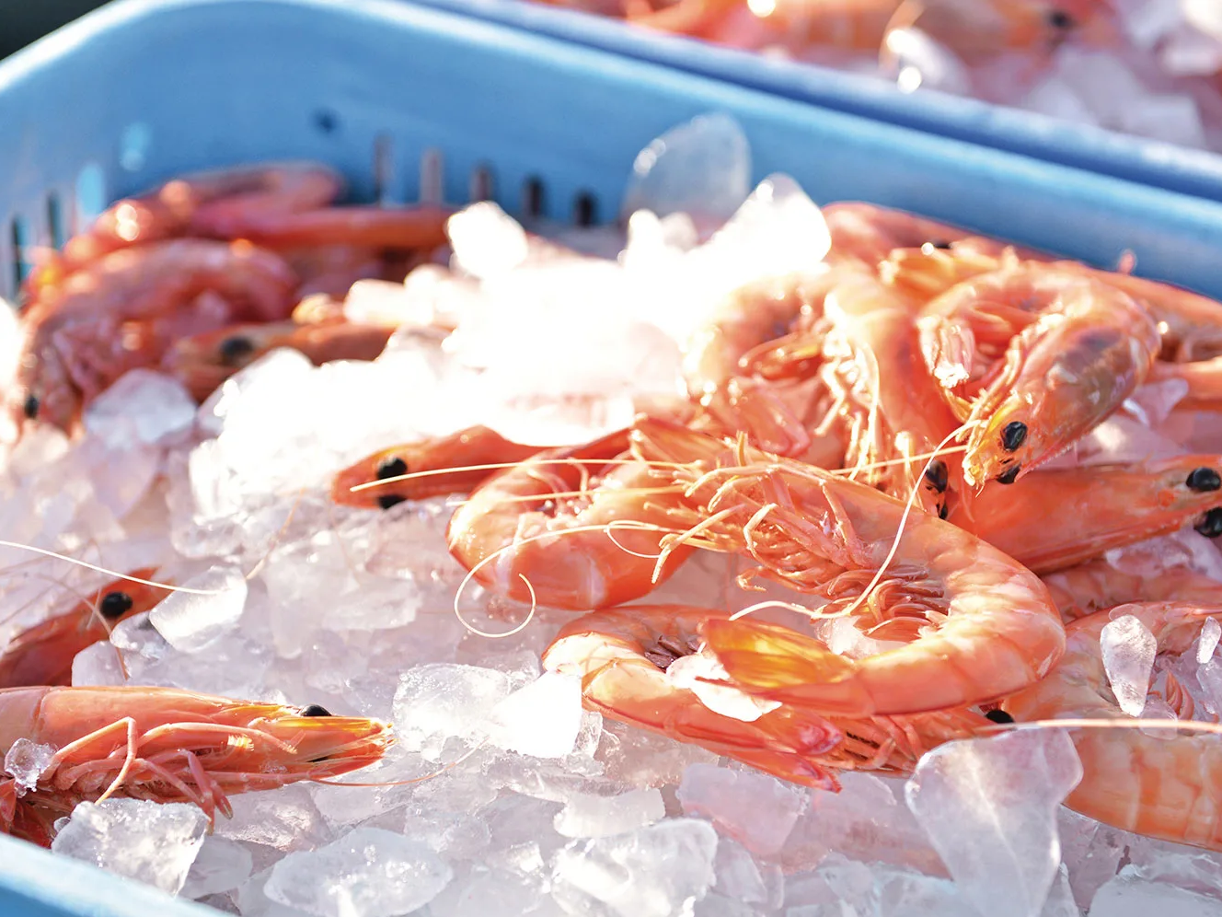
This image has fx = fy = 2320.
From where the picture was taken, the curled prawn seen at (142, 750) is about 0.448 metres away.
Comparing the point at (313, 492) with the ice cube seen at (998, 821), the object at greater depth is the point at (313, 492).
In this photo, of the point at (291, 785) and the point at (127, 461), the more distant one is the point at (127, 461).
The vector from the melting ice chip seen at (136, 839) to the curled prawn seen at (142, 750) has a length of 0.032 metres.
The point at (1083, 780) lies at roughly 0.432 metres from the camera.
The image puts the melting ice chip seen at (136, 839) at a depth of 0.420 metres.
